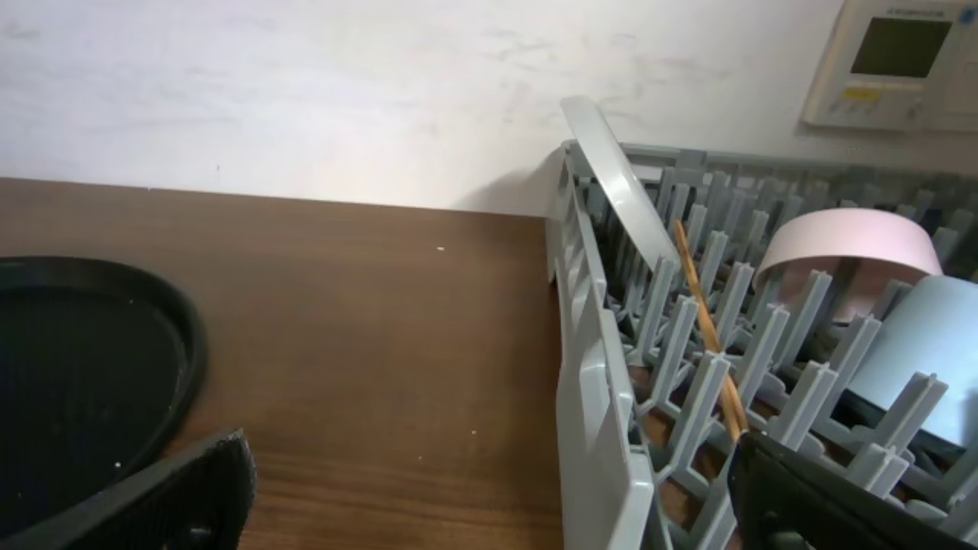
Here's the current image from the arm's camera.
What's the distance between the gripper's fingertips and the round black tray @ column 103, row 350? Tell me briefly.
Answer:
Around 38.5 centimeters to the round black tray.
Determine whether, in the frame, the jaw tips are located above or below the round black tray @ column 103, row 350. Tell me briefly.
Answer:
In the frame, the jaw tips are below the round black tray @ column 103, row 350.
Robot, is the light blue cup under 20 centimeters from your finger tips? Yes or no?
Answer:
No.
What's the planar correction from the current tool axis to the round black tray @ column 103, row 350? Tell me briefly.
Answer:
Go 28.1 centimeters to the left and 13.0 centimeters down.
